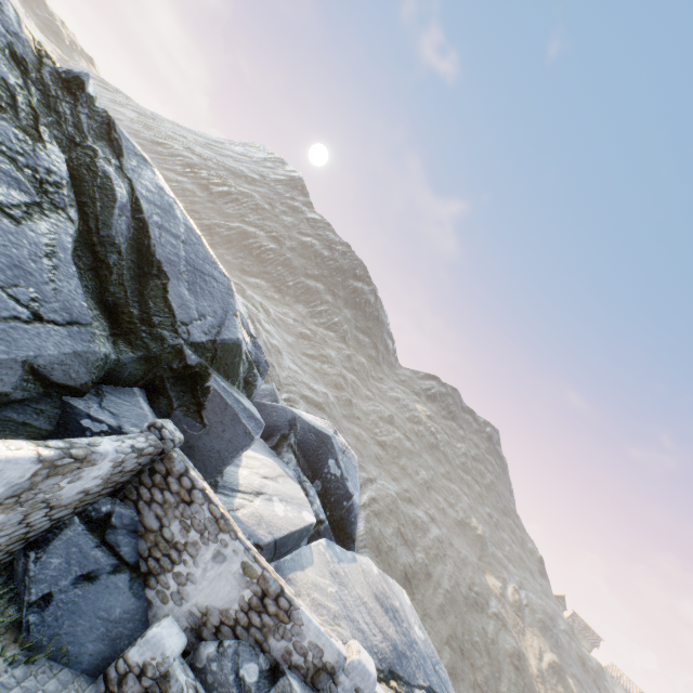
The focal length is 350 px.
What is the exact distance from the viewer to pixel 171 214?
1135 centimetres

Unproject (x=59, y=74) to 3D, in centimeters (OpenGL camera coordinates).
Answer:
(-834, 790, -1005)

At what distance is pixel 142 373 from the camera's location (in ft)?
29.8

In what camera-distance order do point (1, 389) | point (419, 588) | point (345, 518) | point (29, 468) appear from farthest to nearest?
point (419, 588) → point (345, 518) → point (1, 389) → point (29, 468)

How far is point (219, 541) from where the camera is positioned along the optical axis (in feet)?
23.9

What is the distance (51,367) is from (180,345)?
3166 millimetres

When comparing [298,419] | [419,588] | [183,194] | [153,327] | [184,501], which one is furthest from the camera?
[183,194]

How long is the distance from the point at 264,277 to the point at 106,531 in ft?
234

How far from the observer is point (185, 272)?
36.0ft

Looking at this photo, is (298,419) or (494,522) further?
(494,522)

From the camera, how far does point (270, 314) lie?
58.0 meters

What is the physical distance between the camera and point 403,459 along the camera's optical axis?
2223 inches

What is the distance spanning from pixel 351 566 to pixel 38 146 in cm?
1550

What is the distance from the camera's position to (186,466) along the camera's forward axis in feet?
24.8

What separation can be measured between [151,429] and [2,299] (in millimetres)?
3452

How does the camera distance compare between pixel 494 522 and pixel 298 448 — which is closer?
pixel 298 448

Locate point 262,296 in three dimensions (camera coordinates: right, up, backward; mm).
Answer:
(-16666, 9999, -68812)

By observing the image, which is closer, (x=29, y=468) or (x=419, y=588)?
(x=29, y=468)

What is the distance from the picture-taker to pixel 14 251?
659 centimetres

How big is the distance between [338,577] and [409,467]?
47.7m

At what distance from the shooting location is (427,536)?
1663 inches

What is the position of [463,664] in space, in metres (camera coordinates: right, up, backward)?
(10.49, -28.38, -30.94)

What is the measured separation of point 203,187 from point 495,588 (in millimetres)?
91927
